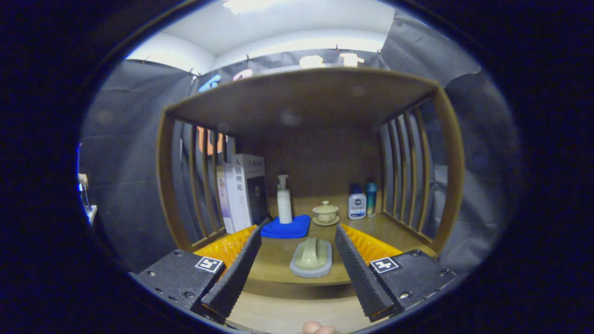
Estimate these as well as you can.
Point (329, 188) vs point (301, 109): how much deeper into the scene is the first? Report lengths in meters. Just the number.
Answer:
0.163
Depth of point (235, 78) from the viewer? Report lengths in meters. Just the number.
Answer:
0.851
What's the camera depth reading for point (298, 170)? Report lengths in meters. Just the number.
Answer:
0.513
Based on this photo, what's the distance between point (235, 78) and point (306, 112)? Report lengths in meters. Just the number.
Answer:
0.962
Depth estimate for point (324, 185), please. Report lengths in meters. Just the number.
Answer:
0.507
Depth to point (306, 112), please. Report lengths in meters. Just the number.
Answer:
0.363
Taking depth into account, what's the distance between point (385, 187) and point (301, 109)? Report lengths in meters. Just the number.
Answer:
0.400
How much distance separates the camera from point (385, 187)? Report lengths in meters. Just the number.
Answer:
0.464
